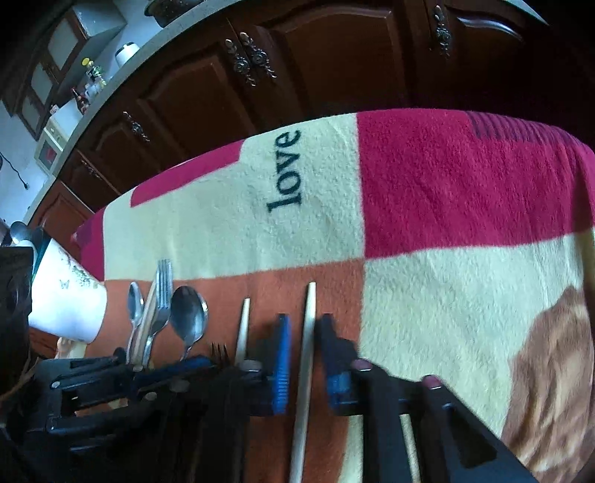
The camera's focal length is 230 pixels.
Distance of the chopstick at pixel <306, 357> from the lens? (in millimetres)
Depth: 115 millimetres.
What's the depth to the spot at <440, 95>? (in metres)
Around 0.342 metres.
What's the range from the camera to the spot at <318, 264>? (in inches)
I'd estimate 5.4 inches.
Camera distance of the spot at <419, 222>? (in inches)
Approximately 4.5 inches.
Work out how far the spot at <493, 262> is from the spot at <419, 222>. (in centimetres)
Around 5.3 centimetres.
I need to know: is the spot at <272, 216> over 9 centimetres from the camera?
Yes.
